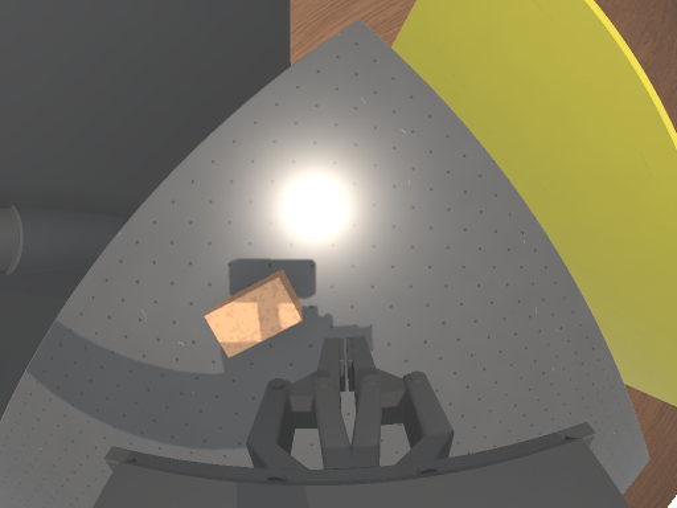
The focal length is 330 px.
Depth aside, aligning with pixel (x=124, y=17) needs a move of 7.7 inches left and 8.8 inches up.
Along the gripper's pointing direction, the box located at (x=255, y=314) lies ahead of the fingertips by 4.0 inches.
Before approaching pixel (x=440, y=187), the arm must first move 4.1 inches right and 1.9 inches up.
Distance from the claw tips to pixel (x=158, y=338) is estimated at 9.7 inches.
